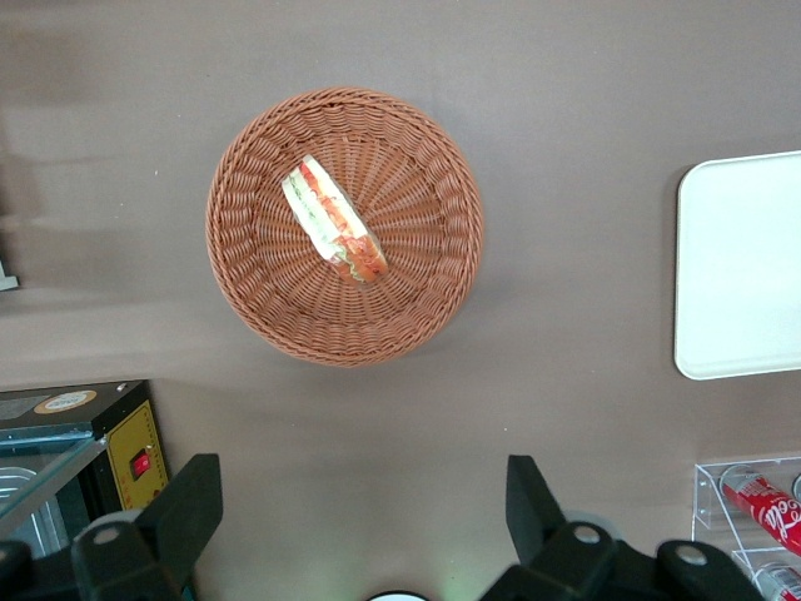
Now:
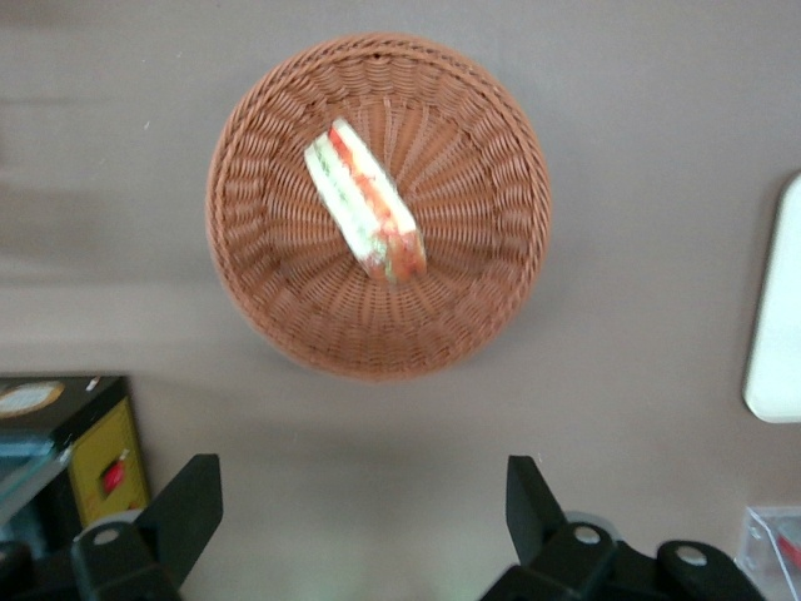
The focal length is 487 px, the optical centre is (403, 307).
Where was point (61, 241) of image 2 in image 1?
[91, 270]
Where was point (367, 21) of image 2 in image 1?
[324, 78]
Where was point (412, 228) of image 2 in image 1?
[364, 233]
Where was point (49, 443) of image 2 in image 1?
[91, 430]
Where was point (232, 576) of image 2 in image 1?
[247, 556]
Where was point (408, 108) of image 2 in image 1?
[363, 141]
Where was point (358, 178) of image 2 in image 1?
[323, 199]
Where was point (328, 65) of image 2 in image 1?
[294, 115]
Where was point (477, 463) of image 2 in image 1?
[451, 437]
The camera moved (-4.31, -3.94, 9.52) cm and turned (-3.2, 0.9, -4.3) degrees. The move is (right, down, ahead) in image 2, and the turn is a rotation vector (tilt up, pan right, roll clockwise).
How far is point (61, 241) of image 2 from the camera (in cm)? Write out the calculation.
Match in image 1: (91, 270)
Lens distortion: small
Without the rotation = (91, 270) rotated by (3.2, -0.9, 4.3) degrees = (83, 218)
Disparity in y = 218 − 241 = -23 px
Pixels from centre = 218 − 307 = -89 px
Depth = (focal length × move down − pixels from centre × move ahead) ÷ disparity = (487 × (-3.94) − (-89) × 9.52) ÷ (-23) = (-1918.78 − (-847.28)) ÷ (-23) = -1071.5 ÷ (-23) = 46.6 cm
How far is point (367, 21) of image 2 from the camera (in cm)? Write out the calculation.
Match in image 1: (324, 78)
Lens distortion: small
Without the rotation = (324, 78) rotated by (3.2, -0.9, 4.3) degrees = (333, 37)
Disparity in x = 333 − 367 = -34 px
Pixels from centre = 333 − 403 = -70 px
Depth = (focal length × move right − pixels from centre × move ahead) ÷ disparity = (487 × (-4.31) − (-70) × 9.52) ÷ (-34) = (-2098.97 − (-666.4)) ÷ (-34) = -1432.57 ÷ (-34) = 42.1 cm
